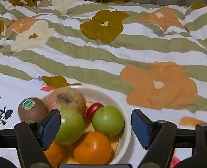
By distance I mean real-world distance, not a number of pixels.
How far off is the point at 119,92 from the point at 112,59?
190 millimetres

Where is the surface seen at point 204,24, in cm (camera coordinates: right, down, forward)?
(52.7, -29.4, 83.9)

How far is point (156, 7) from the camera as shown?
1.125m

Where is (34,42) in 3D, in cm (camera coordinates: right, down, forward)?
(-36.3, -22.0, 93.2)

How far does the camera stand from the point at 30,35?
3.264 feet

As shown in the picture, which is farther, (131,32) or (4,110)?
(131,32)

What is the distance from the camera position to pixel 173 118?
35.8 centimetres

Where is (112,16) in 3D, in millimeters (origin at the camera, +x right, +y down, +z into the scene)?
(48, -355, 952)

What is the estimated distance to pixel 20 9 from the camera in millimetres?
1253

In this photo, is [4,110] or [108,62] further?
[108,62]

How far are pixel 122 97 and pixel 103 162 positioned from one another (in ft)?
1.226

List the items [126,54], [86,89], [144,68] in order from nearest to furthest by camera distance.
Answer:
[86,89] < [144,68] < [126,54]

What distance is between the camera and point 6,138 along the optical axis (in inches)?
3.31

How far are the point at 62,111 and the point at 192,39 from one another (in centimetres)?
69.9

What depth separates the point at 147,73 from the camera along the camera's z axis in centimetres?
69.7

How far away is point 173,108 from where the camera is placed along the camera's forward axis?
0.579 meters

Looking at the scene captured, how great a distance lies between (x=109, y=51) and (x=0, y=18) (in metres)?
0.879

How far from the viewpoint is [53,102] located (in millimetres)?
306

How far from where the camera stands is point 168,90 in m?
0.615

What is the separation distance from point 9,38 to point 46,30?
24.8 centimetres

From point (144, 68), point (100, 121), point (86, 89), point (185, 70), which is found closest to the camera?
point (100, 121)

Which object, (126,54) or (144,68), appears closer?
(144,68)

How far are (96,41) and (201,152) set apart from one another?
2.824 feet
